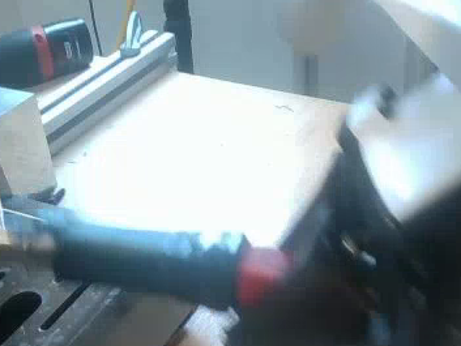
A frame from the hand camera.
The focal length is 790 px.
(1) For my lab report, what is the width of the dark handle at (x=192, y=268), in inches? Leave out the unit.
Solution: 0.9
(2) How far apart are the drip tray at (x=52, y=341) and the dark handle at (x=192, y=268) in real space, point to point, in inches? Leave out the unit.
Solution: 5.1
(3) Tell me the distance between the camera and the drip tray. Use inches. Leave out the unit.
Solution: 15.1
